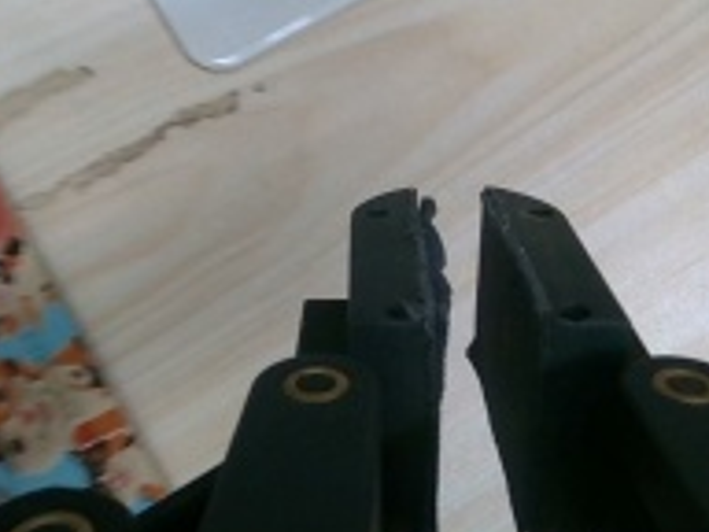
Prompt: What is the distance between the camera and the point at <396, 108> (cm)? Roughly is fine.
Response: About 21 centimetres.

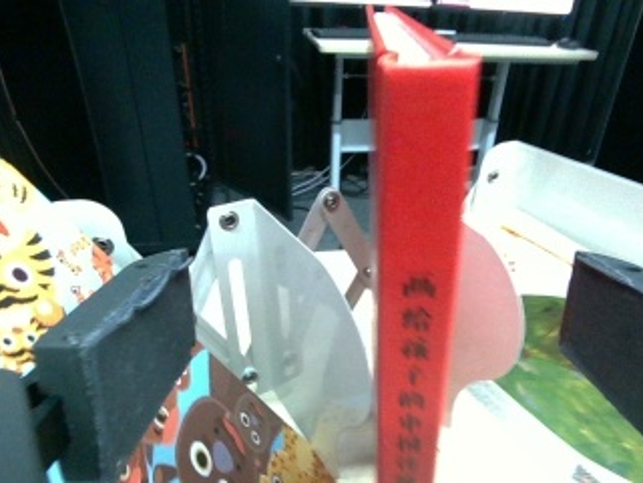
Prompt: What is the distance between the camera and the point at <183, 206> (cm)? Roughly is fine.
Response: About 146 centimetres.

